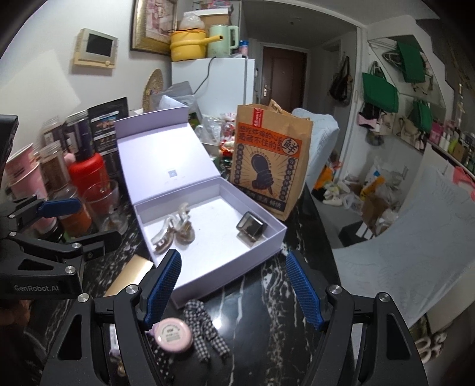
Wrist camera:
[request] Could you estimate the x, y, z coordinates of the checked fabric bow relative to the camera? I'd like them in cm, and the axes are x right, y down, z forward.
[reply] [-3.8, 16.2, 20.3]
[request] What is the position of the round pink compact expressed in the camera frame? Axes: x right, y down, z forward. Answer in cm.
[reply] [-7.4, 16.3, 17.4]
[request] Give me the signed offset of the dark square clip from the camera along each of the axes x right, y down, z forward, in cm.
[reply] [3.2, 4.6, 33.8]
